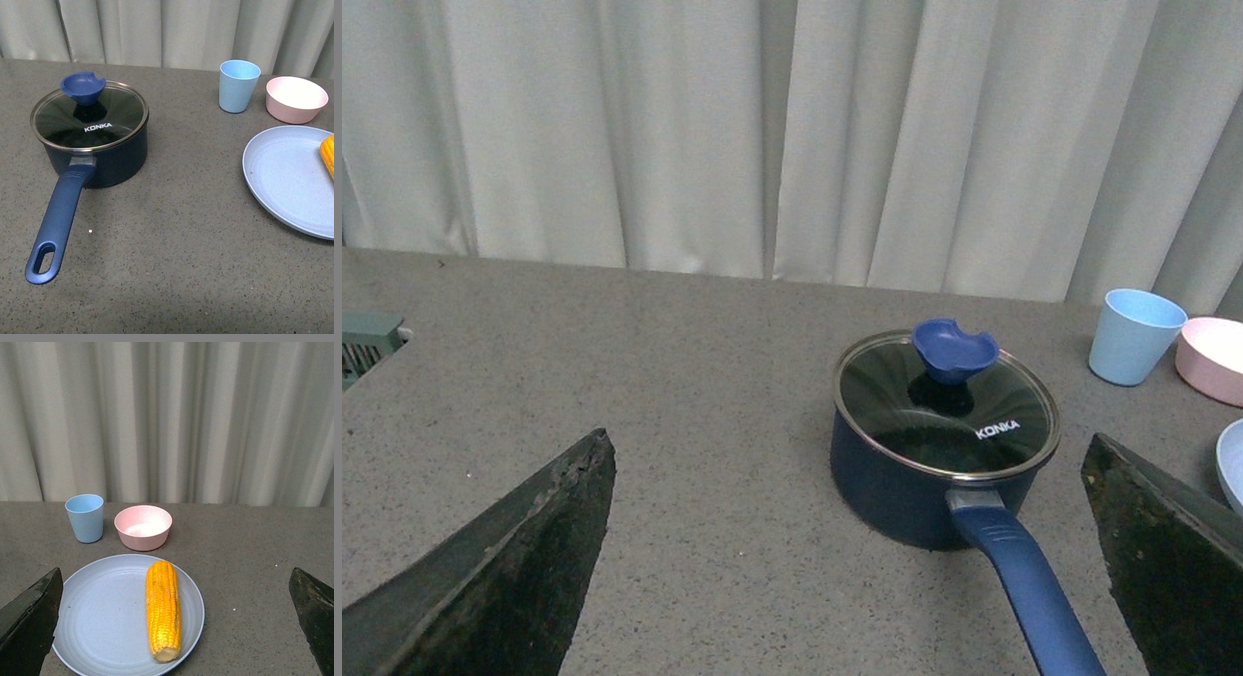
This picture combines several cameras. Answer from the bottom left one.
Question: To center the gripper's aim on the corn at <163, 608>, which vertical direction in the camera picture?
a) down
b) up
Answer: a

Question: The corn at <163, 608>: how far in front of the fingers, along the direction the hand points?
a) 113 millimetres
b) 182 millimetres
Answer: b

